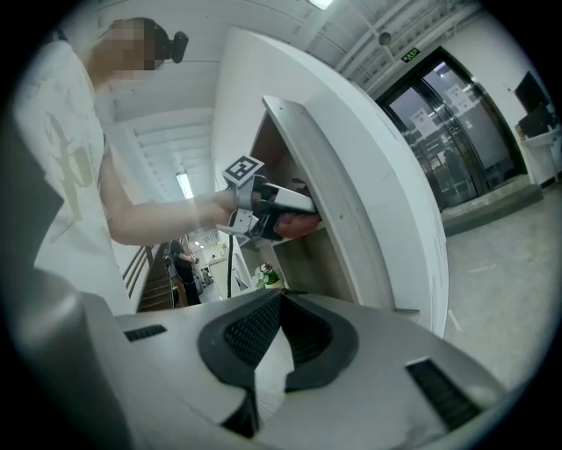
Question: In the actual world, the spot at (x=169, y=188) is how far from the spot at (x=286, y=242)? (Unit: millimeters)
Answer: Around 3355 mm, point to point.

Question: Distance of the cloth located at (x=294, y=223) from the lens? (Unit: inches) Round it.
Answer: I'd say 9 in.

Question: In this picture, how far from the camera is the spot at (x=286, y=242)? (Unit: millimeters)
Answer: Maybe 459 mm.

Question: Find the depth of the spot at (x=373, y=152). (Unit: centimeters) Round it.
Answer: About 22 cm.

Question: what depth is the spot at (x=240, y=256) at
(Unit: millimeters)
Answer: Roughly 1965 mm from the viewpoint.

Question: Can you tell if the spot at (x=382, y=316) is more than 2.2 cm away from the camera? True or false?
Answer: true

